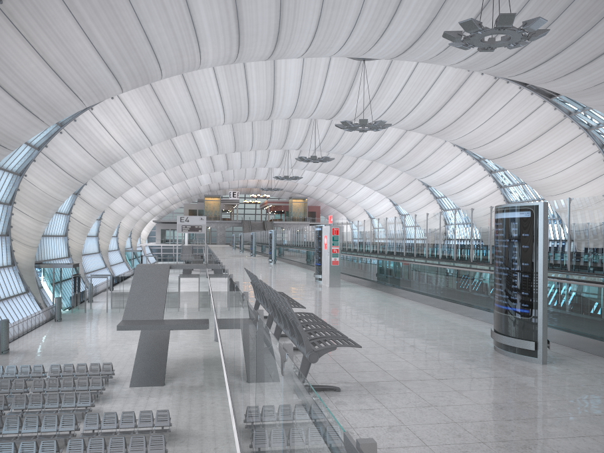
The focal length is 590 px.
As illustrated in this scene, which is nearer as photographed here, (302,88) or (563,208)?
(563,208)

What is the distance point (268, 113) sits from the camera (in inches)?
1907

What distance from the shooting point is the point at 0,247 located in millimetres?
41588

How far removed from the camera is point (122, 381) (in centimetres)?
2617

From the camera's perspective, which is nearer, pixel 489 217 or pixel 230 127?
pixel 489 217

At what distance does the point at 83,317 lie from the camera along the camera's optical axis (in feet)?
153

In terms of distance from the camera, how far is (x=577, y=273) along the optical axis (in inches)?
387

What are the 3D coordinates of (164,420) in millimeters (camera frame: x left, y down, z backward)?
(4358, 6145, -18695)

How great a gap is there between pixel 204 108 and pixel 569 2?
26361 millimetres

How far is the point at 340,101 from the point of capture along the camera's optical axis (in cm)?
4708

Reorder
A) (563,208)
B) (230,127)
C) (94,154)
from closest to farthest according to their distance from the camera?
(563,208)
(94,154)
(230,127)

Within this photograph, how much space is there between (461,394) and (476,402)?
1.00 ft

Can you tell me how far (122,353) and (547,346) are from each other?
1144 inches

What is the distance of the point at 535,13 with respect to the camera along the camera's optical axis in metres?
28.6

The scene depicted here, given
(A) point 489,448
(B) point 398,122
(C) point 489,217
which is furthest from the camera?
(B) point 398,122

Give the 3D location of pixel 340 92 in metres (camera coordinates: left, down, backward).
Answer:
(-2.97, -10.35, -45.81)

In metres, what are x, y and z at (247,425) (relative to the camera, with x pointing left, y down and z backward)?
(0.32, 1.16, -3.44)

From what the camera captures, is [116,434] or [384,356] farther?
[116,434]

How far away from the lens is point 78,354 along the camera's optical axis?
32024 mm

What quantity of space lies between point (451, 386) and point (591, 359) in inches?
96.3

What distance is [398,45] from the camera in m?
32.1

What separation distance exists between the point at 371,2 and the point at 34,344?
26906 mm

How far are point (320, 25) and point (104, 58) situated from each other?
33.7ft
